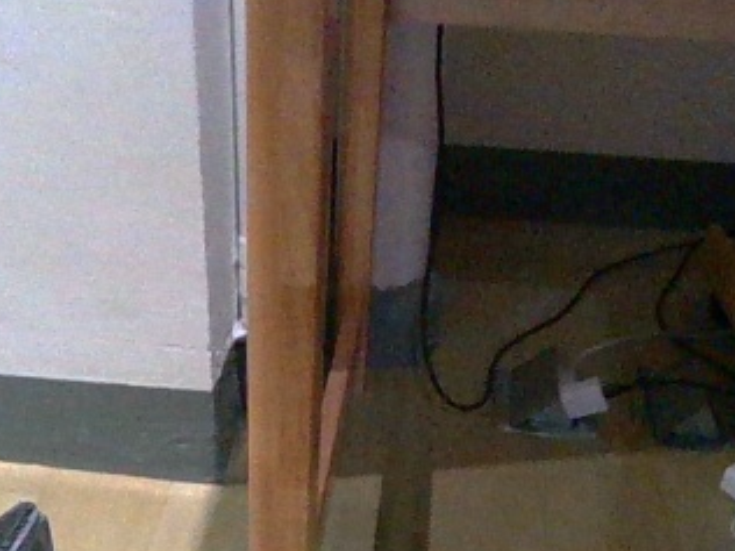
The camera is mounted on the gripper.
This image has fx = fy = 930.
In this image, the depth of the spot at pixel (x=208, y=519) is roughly 0.876 metres.
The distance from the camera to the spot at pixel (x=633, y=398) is 1.108 metres.
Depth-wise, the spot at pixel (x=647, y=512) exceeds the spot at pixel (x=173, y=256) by 0.141 metres.
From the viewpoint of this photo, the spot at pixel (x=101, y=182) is 0.757 metres away.
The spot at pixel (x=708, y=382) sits 1.137 metres from the camera.
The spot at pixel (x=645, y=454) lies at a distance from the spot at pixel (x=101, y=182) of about 0.638 metres.
